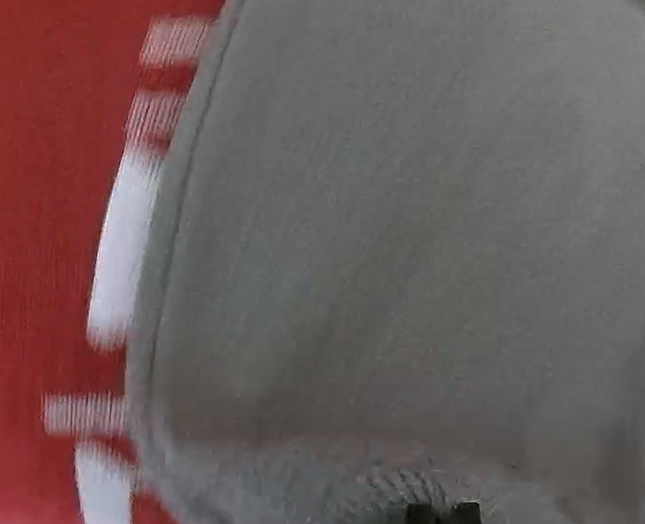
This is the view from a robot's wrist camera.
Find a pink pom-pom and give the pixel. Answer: no pink pom-pom in view
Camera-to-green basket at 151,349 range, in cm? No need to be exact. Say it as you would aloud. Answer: not found
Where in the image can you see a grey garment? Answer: 486,199
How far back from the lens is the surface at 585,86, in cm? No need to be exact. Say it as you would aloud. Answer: twenty centimetres
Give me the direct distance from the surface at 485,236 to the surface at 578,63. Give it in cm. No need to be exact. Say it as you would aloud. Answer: nine centimetres
